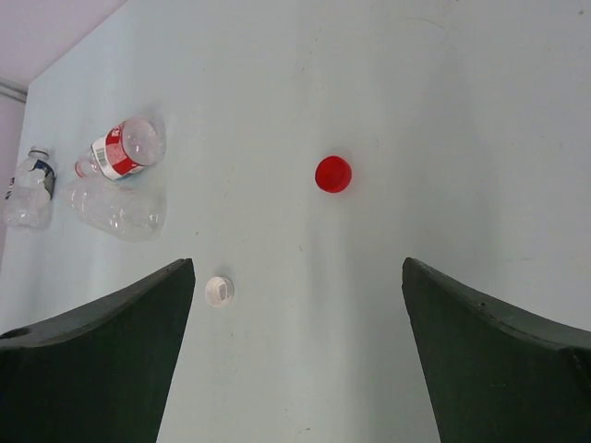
Prompt: Should an alarm that triggers when the white cap located at (220,288) is right of the gripper in the camera view stay silent?
Response: yes

Prompt: If a spotlight sweeping sideways lit the red cap located at (333,171) first and then the white cap located at (220,288), which way was it moving, right or left?
Response: left

